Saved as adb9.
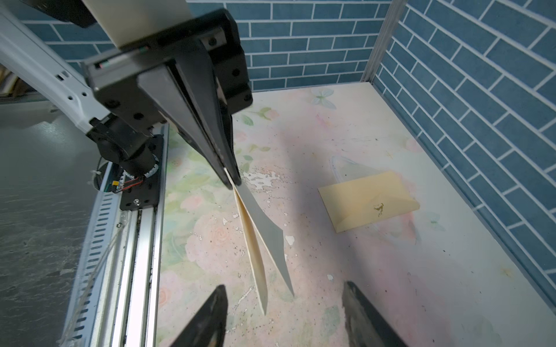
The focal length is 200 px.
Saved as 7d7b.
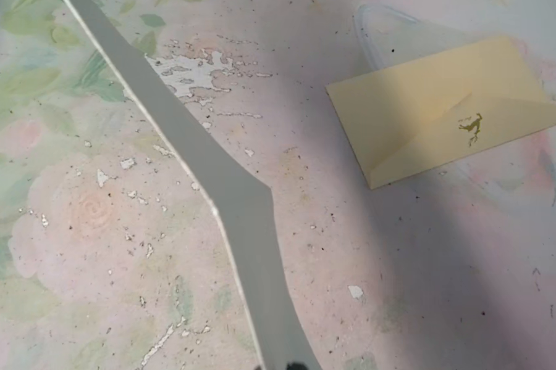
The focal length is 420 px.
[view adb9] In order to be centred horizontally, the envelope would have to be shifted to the left.
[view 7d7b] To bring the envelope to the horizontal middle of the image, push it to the left.
